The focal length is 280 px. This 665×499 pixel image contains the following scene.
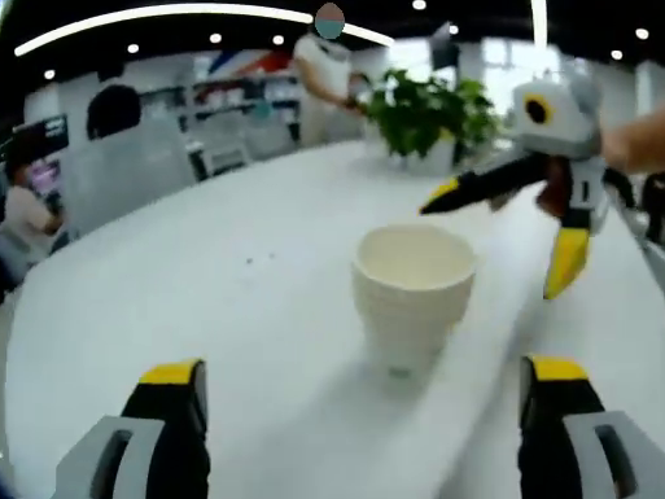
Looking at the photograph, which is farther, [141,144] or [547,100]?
[141,144]

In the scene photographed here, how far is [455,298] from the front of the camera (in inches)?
5.12

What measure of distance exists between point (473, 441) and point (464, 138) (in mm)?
736

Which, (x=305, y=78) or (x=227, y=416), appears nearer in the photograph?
(x=227, y=416)

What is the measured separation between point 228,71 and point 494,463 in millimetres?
5987

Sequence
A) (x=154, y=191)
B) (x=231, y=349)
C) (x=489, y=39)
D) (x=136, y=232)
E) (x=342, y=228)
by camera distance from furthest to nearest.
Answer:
(x=489, y=39) → (x=154, y=191) → (x=136, y=232) → (x=342, y=228) → (x=231, y=349)

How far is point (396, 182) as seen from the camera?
0.66 meters

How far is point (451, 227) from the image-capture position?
0.42 m

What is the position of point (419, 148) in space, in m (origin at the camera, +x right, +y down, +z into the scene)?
(0.220, -0.259, 0.651)

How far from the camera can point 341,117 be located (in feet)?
4.59

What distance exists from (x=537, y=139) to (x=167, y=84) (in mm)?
5392

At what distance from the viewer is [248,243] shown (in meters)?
0.43

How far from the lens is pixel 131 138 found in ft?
2.16

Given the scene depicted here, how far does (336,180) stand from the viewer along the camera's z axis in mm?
698

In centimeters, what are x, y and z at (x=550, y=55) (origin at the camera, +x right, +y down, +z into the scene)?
(391.9, -360.7, 289.1)

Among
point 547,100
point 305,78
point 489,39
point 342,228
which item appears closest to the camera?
point 547,100

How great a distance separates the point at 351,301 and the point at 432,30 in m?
6.12

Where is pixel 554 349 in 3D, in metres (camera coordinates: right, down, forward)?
(0.208, 0.097, 0.188)

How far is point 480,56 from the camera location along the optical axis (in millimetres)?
3828

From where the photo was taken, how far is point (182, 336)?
0.25 m

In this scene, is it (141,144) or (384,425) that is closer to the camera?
(384,425)

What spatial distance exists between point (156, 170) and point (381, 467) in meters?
0.95

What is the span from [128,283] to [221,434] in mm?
308
